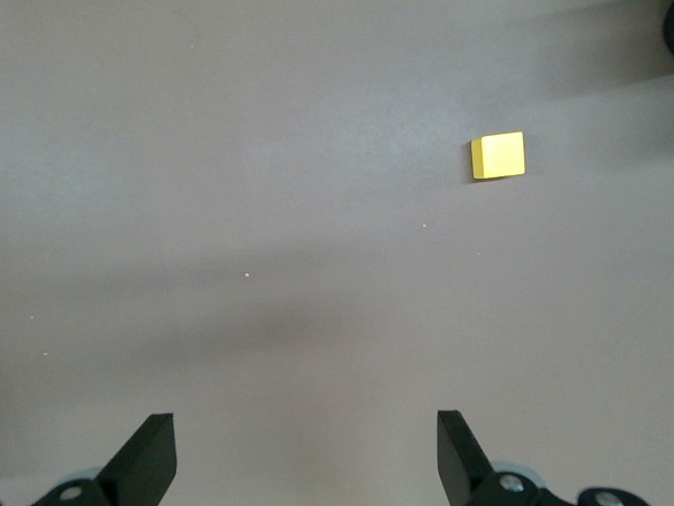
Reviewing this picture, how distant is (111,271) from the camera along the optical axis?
61.0cm

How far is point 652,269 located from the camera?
1.952 feet

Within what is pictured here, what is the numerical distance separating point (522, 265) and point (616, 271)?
0.128 meters

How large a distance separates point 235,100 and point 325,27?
146 mm

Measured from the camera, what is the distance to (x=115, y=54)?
0.567 m

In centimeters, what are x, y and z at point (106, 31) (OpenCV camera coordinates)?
(-29.3, -28.1, 56.3)

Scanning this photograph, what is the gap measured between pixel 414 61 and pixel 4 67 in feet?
1.729

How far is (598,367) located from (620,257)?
156 mm

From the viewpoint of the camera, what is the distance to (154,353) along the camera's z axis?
0.626 metres

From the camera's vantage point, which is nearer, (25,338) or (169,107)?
(169,107)

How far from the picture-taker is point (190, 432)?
0.643m

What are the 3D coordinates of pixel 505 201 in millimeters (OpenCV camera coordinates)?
(221, -68, 586)

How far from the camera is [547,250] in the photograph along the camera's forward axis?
0.595 meters

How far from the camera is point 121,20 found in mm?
560

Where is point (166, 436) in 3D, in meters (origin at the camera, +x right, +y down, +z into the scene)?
(-0.056, 0.060, 0.144)

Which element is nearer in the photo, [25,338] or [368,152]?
[368,152]

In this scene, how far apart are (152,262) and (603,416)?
66.9 cm

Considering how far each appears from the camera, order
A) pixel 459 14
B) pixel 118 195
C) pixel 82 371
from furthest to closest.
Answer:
pixel 82 371, pixel 118 195, pixel 459 14

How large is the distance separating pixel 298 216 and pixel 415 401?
30.8cm

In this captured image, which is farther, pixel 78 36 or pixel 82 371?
pixel 82 371

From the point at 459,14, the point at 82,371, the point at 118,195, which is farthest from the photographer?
the point at 82,371

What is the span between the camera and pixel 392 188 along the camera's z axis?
58.7cm

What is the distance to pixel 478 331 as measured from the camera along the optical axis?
0.613 m
